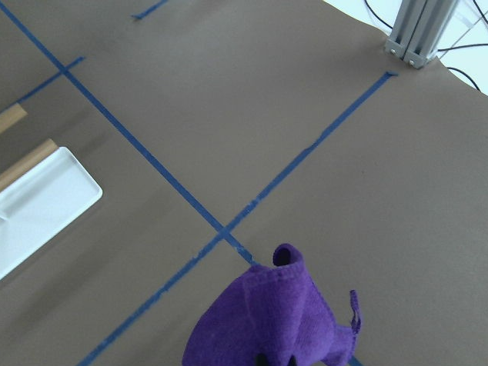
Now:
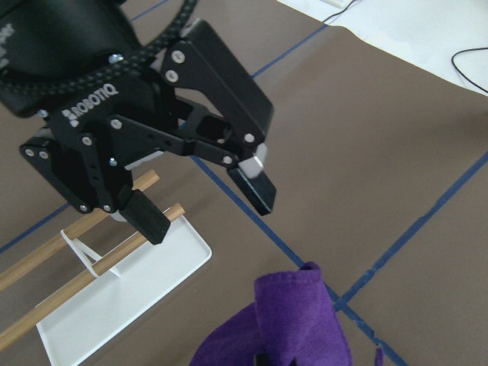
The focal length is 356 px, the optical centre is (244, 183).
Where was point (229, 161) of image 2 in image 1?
moved
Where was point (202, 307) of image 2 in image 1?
[90, 244]
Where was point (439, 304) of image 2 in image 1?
[312, 228]
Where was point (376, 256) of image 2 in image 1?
[261, 187]
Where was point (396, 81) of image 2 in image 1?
[298, 13]
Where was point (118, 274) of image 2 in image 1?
[3, 218]
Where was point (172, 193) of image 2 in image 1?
[63, 133]
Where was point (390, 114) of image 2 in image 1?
[288, 48]
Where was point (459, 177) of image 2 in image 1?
[345, 109]
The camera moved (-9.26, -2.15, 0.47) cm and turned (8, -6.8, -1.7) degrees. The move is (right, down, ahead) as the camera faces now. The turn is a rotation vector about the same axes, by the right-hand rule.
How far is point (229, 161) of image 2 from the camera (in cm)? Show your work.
Match in image 1: it moved, so can't triangulate
Depth by eye: about 20.3 cm
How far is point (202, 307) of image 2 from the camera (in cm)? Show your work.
Match in image 1: (90, 244)
Lens distortion: small
Corrected for the turn = (90, 244) rotated by (-8, 6.8, 1.7) degrees = (131, 289)
Parallax in x = 131 - 202 = -71 px
Pixels from centre = 131 - 244 = -113 px
Depth = (focal length * move right - pixels from centre * move ahead) / parallax = (356 * (-9.26) - (-113) * 0.47) / (-71) = (-3296.56 - (-53.11)) / (-71) = -3243.45 / (-71) = 45.7 cm
